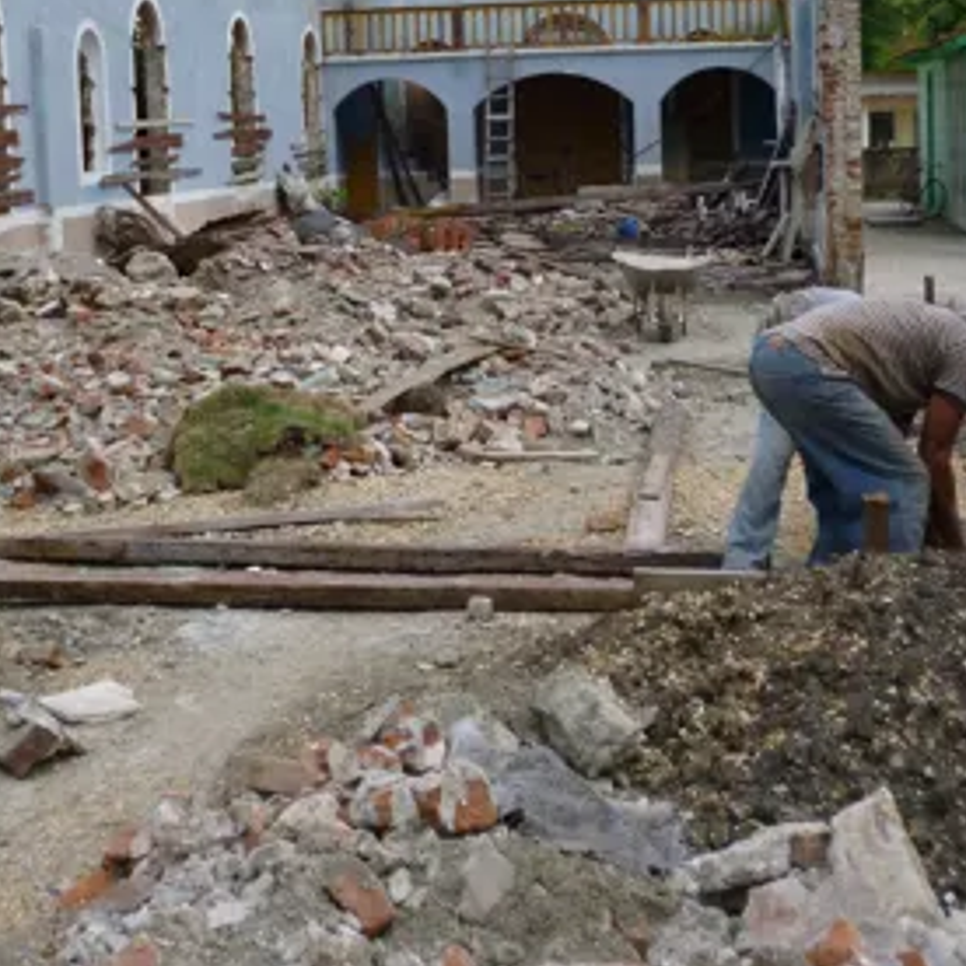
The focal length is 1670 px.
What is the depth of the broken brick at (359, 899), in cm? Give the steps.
Edges: (329, 866), (391, 927)
Physical span ≈ 20.6 cm
Span in pixels = √((391 - 329)² + (927 - 866)²) = 87 px
Depth = focal length · physical span / span in pixels = 1670 · 20.6 / 87 = 395.4 cm
